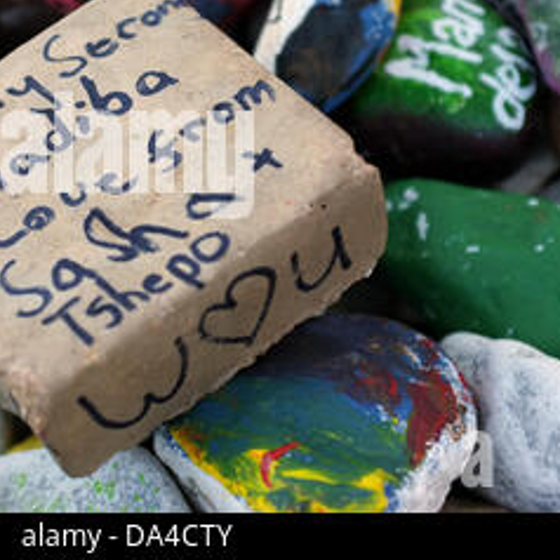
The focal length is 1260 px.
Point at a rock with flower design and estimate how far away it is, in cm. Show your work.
Location: (330, 424)
Edge pixels: (158, 455), (471, 401)
Apparent size = sqrt((471 - 158)**2 + (455 - 401)**2) = 318 px
Actual size ~ 7.4 cm
Depth = focal length * actual size / apparent size = 1260 * 7.4 / 318 = 29.3 cm
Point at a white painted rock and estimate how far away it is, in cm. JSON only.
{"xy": [67, 492], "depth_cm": 31.4}
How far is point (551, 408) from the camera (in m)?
0.297
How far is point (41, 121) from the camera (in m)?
0.297
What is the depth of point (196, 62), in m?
0.298
